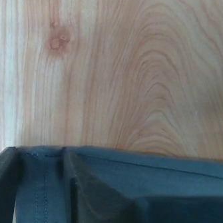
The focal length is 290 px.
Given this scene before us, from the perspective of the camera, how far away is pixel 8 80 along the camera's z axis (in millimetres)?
141

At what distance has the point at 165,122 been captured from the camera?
15.5 centimetres

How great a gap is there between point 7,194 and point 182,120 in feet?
0.31

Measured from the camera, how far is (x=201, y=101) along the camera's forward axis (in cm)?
15.6

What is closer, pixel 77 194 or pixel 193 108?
pixel 77 194

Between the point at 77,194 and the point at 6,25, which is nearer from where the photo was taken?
the point at 77,194

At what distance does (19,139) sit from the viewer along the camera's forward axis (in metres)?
0.15

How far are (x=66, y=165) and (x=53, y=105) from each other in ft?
0.11

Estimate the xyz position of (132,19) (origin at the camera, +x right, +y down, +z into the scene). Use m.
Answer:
(0.010, -0.045, 0.147)

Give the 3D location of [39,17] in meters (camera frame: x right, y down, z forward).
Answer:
(-0.036, -0.047, 0.140)

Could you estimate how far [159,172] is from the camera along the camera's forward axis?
158 mm

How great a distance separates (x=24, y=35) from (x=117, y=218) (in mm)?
119

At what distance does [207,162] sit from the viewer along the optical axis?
16.0cm

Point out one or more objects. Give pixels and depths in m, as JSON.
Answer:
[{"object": "underwear", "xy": [41, 216], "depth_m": 0.154}]

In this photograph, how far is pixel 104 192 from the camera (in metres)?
0.09

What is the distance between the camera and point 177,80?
0.15 meters

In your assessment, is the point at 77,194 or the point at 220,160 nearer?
the point at 77,194

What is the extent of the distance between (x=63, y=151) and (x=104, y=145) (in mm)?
22
